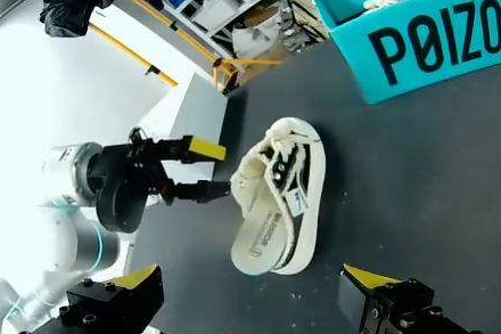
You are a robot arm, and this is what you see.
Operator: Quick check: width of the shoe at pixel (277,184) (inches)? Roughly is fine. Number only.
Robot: 5
